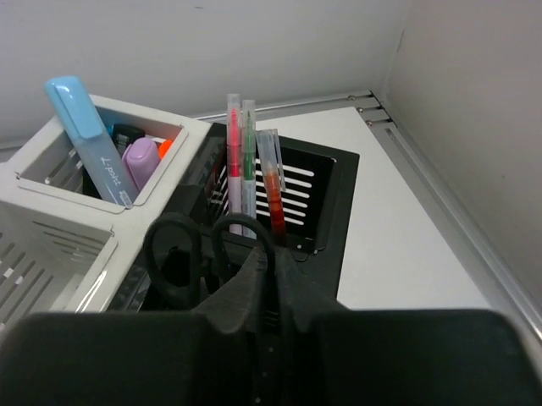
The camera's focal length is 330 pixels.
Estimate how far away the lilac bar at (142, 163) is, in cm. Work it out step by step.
Physical size ≈ 2.0 cm
Opposite edges: (128, 170), (159, 155)
Size in the image = √((159 - 128)² + (170 - 155)²) = 34 px
Distance = focal length · physical size / size in the image = 330 · 2.0 / 34 = 19.4 cm
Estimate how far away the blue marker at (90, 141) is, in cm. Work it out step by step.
Physical size ≈ 2.3 cm
Opposite edges: (76, 149), (108, 133)
Size in the image = √((108 - 76)² + (149 - 133)²) = 36 px
Distance = focal length · physical size / size in the image = 330 · 2.3 / 36 = 21.1 cm
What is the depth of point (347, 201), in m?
0.203
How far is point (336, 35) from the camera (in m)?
0.448
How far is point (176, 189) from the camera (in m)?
0.202
